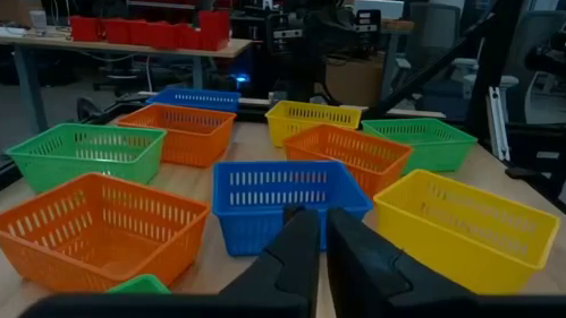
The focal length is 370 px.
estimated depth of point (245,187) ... 46 cm
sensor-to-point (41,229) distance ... 34 cm
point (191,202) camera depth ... 35 cm
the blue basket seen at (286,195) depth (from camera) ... 47 cm
